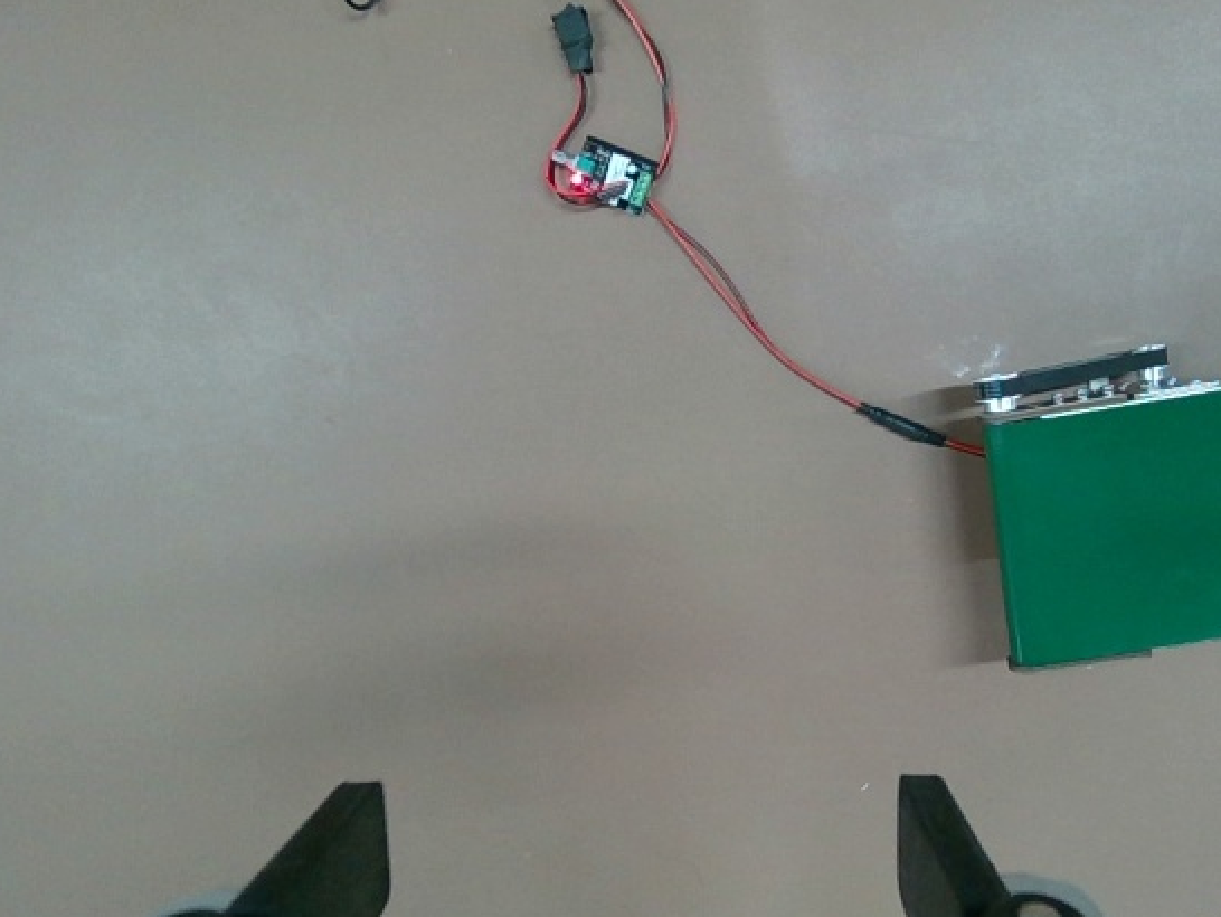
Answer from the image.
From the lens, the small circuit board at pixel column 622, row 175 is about 54 centimeters away.
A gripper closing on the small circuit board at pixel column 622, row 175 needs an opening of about 3 centimeters.
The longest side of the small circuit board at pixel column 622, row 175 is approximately 5 centimeters.
